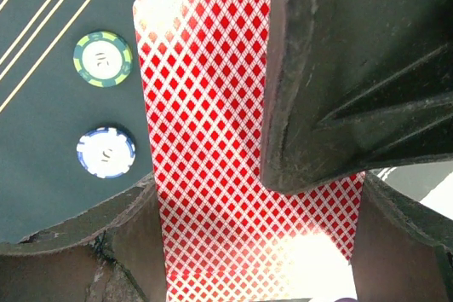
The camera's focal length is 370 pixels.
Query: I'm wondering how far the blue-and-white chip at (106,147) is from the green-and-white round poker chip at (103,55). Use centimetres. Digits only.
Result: 7.0
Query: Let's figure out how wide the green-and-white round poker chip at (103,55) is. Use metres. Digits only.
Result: 0.040
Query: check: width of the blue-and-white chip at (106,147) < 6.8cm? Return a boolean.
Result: True
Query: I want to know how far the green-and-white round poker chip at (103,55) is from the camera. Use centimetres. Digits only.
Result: 26.7
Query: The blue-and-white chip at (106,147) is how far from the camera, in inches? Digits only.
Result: 11.1
